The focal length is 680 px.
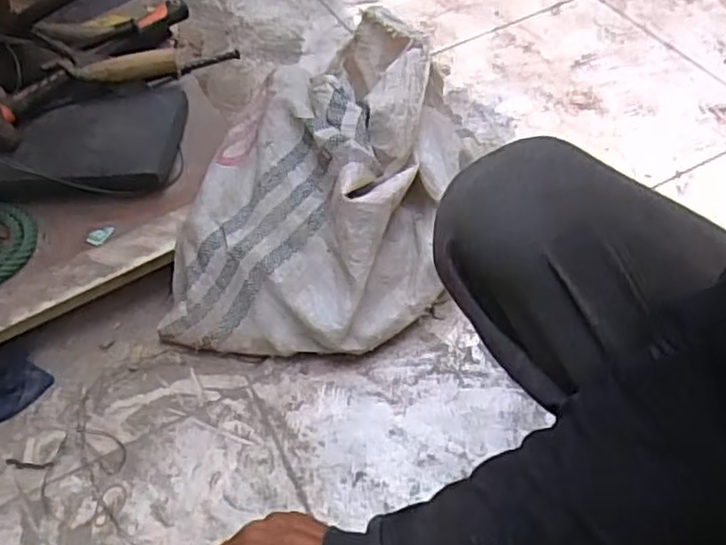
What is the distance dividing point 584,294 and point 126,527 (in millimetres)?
512

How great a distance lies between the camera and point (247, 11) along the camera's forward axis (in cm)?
117.1

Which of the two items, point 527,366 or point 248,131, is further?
point 248,131

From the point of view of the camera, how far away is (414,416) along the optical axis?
716mm

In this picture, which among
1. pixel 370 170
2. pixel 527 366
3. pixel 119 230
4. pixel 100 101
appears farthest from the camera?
pixel 100 101

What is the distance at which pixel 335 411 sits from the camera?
72.4cm

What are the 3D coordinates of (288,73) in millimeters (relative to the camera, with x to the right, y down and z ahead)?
(-89, -235, 793)

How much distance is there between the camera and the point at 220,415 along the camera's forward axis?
0.730m

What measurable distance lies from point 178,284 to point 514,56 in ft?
2.069

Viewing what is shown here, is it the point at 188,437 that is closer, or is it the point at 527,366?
the point at 527,366

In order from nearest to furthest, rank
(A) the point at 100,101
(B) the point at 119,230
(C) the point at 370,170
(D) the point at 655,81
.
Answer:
(C) the point at 370,170, (B) the point at 119,230, (A) the point at 100,101, (D) the point at 655,81

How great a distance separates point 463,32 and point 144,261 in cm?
64.3

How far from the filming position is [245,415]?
2.392 feet

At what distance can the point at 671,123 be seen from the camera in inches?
36.74

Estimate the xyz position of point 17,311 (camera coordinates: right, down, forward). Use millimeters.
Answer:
(-375, 41, 731)

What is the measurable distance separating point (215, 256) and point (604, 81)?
63.8 centimetres

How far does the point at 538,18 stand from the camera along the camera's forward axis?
42.90 inches

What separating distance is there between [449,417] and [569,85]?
560mm

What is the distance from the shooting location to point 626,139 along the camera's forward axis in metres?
0.927

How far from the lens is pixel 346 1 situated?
1.169 m

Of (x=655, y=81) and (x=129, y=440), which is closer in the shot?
(x=129, y=440)

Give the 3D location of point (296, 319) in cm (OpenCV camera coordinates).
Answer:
(-7.2, 5.0, 72.9)

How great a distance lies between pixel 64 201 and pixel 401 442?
488 millimetres
